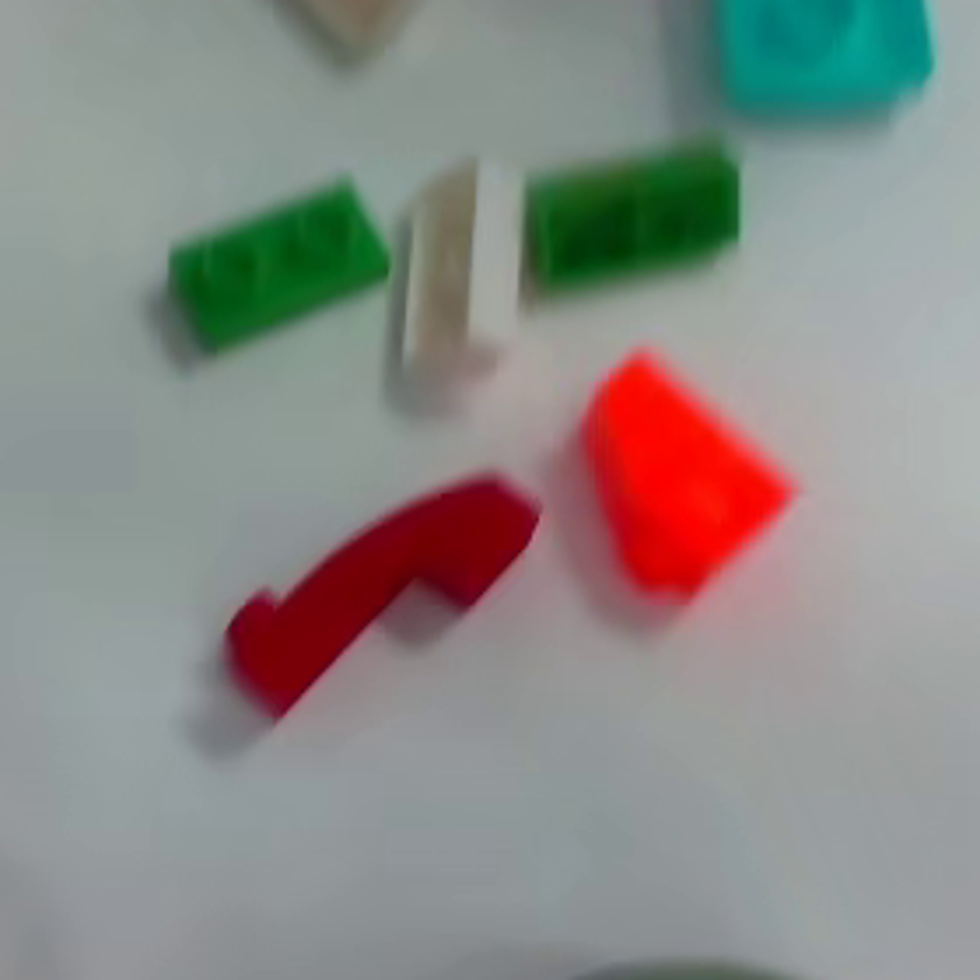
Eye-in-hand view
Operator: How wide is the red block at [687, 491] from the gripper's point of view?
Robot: Approximately 0.030 m
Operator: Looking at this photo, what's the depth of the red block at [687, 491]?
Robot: Approximately 0.308 m
